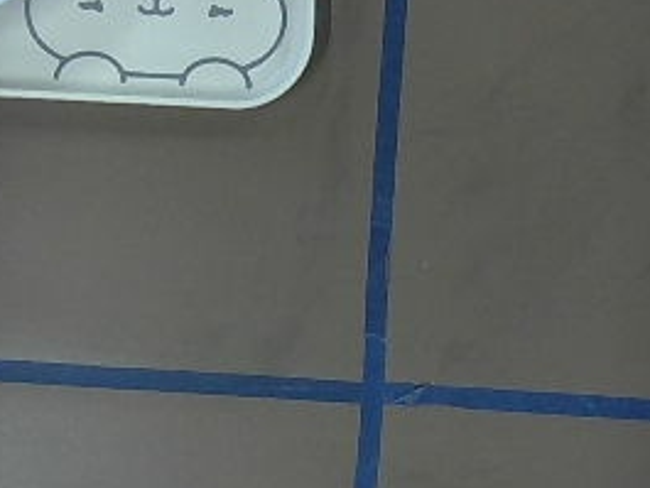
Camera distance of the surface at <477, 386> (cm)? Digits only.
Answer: 51.6
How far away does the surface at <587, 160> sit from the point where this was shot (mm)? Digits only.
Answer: 519
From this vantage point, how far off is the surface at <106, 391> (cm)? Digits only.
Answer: 51.2
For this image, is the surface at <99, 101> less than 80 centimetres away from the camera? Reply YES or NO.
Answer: YES
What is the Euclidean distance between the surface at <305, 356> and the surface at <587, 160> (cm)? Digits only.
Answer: 15.7
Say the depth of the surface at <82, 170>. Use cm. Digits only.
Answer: 51.4
